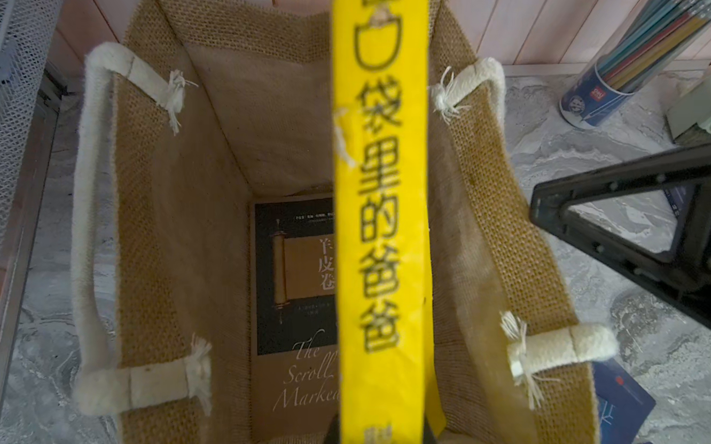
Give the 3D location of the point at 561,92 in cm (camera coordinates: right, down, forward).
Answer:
(29.3, -17.2, 49.0)

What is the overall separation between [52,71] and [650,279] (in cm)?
60.2

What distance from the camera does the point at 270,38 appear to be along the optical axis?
8.99 inches

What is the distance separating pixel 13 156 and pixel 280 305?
0.725 ft

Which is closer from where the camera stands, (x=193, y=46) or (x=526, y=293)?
(x=526, y=293)

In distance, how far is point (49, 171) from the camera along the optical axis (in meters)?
0.414

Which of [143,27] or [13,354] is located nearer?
[143,27]

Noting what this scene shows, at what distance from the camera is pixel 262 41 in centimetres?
23.0

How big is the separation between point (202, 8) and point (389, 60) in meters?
0.211

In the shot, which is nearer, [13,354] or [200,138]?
[200,138]

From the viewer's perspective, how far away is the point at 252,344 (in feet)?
1.098

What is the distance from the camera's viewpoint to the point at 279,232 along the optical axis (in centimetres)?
37.6

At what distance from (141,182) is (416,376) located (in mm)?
176

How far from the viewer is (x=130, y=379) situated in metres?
0.142

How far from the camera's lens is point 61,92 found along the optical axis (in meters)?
0.459

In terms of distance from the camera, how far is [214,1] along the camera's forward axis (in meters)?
0.215

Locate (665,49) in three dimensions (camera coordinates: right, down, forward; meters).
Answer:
(0.321, -0.167, 0.350)

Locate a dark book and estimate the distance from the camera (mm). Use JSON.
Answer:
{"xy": [297, 282], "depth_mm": 358}
